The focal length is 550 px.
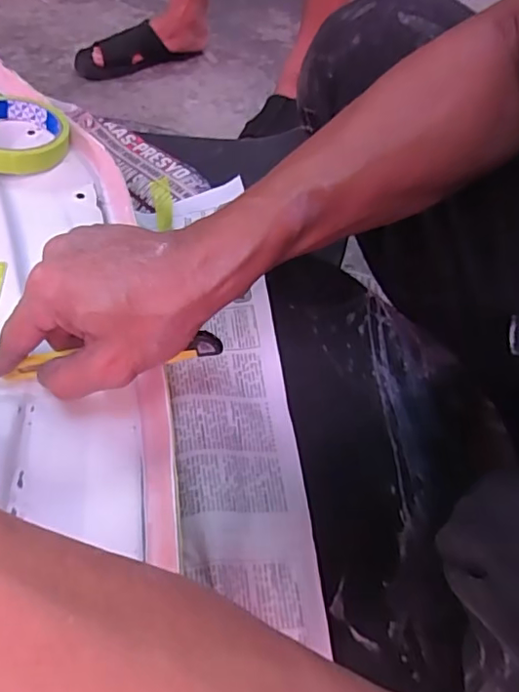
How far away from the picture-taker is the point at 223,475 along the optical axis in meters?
0.338

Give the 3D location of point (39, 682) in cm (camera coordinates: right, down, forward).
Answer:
(-5.3, 7.9, 13.3)

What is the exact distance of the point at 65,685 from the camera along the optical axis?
0.133 m

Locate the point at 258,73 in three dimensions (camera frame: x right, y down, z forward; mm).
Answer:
(-6, -549, 1068)

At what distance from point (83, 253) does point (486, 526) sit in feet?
0.690

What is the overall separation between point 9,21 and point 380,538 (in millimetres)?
1269

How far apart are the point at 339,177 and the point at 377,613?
0.844 feet

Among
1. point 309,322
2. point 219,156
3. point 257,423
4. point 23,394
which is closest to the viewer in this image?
point 23,394

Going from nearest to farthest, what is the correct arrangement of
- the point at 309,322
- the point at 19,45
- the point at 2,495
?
the point at 2,495 < the point at 309,322 < the point at 19,45

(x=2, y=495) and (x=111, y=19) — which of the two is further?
(x=111, y=19)

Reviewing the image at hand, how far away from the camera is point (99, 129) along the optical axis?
1.881 feet

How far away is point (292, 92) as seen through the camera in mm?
905

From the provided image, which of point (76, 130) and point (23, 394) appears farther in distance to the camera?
point (76, 130)

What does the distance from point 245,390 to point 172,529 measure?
0.379 feet

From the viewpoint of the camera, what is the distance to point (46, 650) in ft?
0.449

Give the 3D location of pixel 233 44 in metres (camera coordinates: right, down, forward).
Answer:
(-0.058, -0.656, 1.138)

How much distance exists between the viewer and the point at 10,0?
1.136m

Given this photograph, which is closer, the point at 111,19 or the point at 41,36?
the point at 41,36

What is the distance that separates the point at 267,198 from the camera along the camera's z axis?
0.278m

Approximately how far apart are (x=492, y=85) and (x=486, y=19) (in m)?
0.041

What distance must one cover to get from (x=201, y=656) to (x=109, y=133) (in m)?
0.549

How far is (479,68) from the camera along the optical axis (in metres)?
0.289

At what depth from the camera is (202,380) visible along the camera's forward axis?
37.0 centimetres
